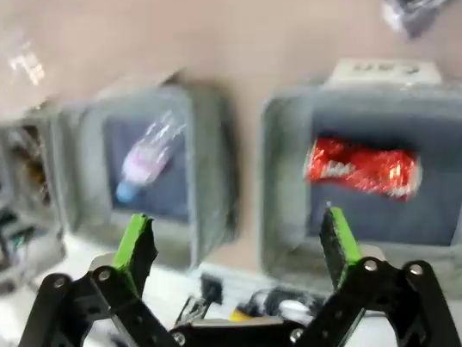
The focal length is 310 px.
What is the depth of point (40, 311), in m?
0.077
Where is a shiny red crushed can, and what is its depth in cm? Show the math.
Position in the image: (363, 167)
Endpoints: (359, 190), (367, 147)
Span in the image = sqrt((367 - 359)**2 + (190 - 147)**2) = 44 px
Physical span ~ 4.7 cm
Depth = focal length * physical span / span in the image = 310 * 4.7 / 44 = 33.1 cm
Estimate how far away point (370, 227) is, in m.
0.359
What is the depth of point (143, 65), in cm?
46.9
